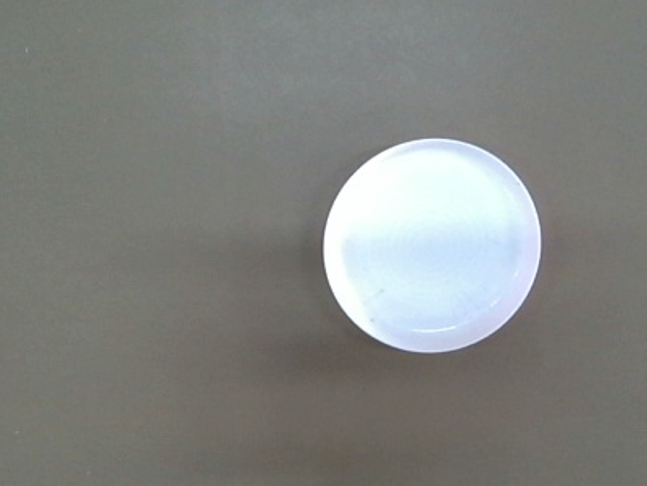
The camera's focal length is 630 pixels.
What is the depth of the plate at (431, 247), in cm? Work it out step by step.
True size ≈ 18.4 cm
Opposite edges: (323, 246), (539, 246)
Size in pixels = 539 − 323 = 216 px
Depth = focal length × true size ÷ size in pixels = 630 × 18.4 ÷ 216 = 53.7 cm
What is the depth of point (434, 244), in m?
0.542
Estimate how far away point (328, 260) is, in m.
0.535
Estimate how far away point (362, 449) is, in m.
0.597
